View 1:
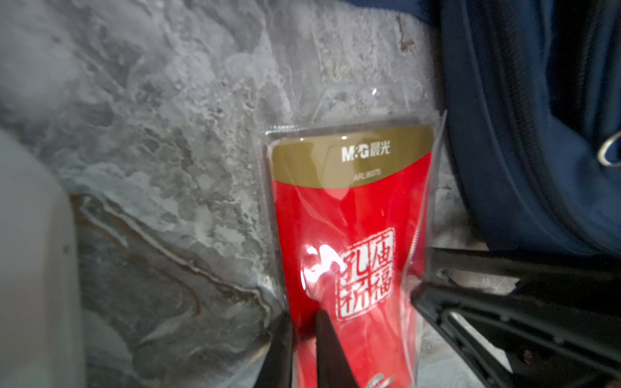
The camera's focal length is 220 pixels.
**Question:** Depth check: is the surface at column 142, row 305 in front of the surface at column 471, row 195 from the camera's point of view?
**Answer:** Yep

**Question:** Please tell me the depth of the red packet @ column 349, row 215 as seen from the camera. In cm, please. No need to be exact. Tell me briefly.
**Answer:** About 9 centimeters.

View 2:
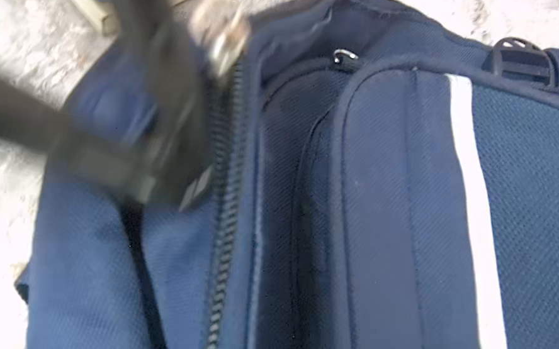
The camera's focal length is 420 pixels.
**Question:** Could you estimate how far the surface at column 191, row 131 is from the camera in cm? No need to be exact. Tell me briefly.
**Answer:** 9 centimeters.

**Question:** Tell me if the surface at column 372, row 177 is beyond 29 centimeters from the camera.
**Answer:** Nope

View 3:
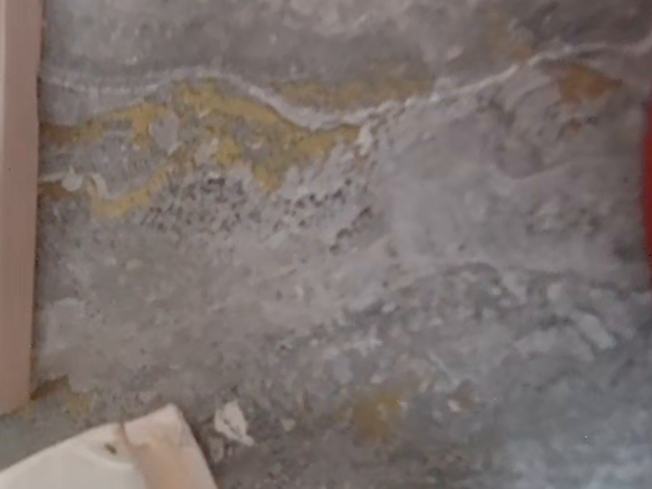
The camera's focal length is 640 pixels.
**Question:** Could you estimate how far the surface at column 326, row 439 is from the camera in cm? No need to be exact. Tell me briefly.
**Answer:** Approximately 9 centimeters.

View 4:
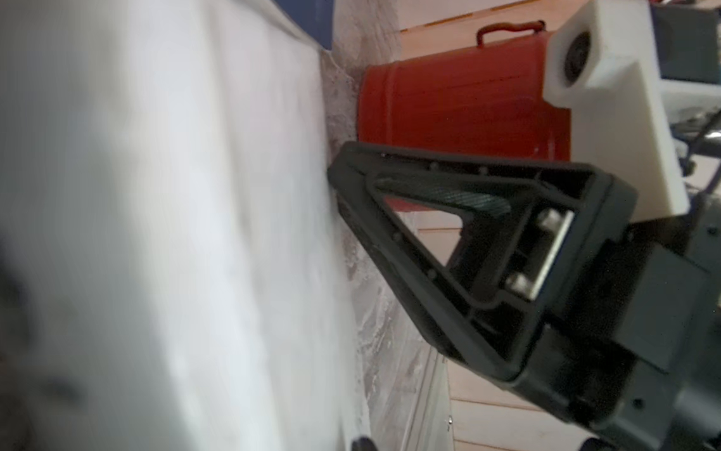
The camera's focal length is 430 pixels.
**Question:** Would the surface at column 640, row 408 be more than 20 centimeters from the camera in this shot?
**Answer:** Nope

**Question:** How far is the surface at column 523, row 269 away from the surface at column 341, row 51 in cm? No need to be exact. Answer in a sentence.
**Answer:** My estimate is 14 centimeters.

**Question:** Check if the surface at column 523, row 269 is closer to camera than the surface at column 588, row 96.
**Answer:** Yep

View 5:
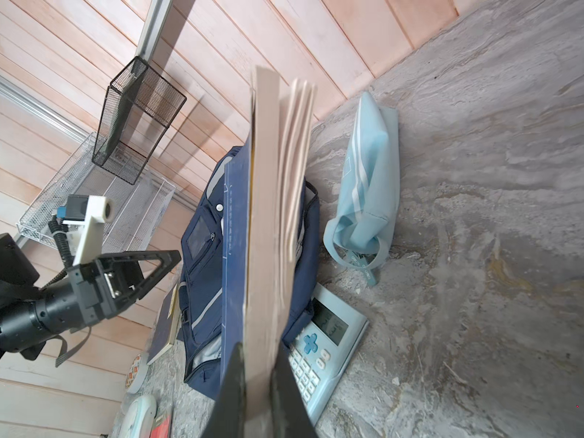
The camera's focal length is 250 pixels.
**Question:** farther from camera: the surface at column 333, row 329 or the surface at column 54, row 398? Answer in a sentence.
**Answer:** The surface at column 54, row 398 is the farther one.

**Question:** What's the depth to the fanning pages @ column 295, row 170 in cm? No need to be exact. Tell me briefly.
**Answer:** Close to 8 centimeters.

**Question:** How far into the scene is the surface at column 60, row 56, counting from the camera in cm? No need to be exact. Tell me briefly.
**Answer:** Close to 56 centimeters.

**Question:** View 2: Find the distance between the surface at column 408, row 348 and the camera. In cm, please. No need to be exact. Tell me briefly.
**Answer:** Estimated at 12 centimeters.

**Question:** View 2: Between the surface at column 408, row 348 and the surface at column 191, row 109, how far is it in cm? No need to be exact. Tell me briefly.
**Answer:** About 9 centimeters apart.

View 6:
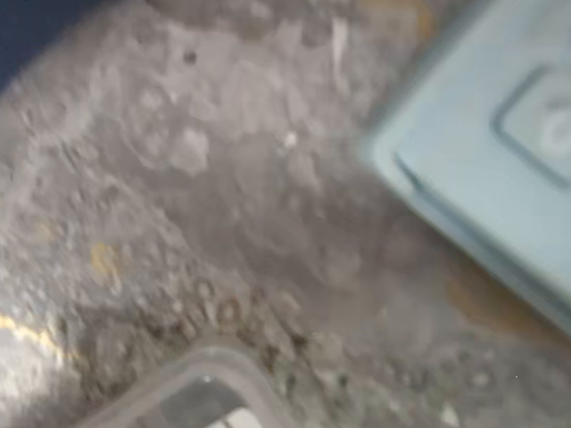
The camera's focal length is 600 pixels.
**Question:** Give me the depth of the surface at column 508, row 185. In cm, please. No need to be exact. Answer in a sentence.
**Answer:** It's 8 centimeters away.

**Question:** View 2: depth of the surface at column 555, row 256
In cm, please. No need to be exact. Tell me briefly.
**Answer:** Depth: 16 centimeters.

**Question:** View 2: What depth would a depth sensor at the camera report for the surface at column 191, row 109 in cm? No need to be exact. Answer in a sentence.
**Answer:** Its depth is about 8 centimeters.

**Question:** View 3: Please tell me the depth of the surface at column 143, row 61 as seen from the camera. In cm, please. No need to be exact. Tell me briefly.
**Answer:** Roughly 10 centimeters.

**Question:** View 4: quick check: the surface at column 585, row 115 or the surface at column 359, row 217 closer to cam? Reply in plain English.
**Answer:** The surface at column 359, row 217, by the look of it.

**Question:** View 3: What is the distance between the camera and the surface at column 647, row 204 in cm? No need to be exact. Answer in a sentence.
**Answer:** The surface at column 647, row 204 sits about 9 centimeters away.

